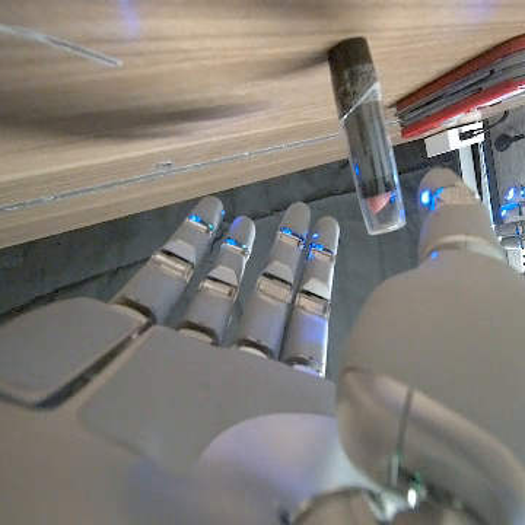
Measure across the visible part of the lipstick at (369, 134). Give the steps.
Real span ≈ 1.8 cm
Edges: (347, 140), (387, 131)
Apparent span = √((387 − 347)² + (140 − 131)²) = 41 px
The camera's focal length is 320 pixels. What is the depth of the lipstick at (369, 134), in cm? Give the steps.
Distance = focal length × real span ÷ apparent span = 320 × 1.8 ÷ 41 = 14.0 cm
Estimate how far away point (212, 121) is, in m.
0.185
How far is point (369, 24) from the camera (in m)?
0.128
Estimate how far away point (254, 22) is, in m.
0.103
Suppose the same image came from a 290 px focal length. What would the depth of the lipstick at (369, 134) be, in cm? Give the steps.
Distance = focal length × real span ÷ apparent span = 290 × 1.8 ÷ 41 = 12.7 cm
